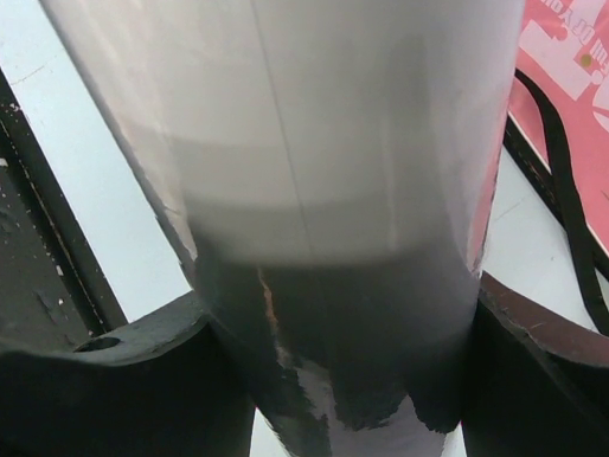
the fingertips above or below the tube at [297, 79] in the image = Below.
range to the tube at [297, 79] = 2 inches.
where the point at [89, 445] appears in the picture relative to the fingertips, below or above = Below.
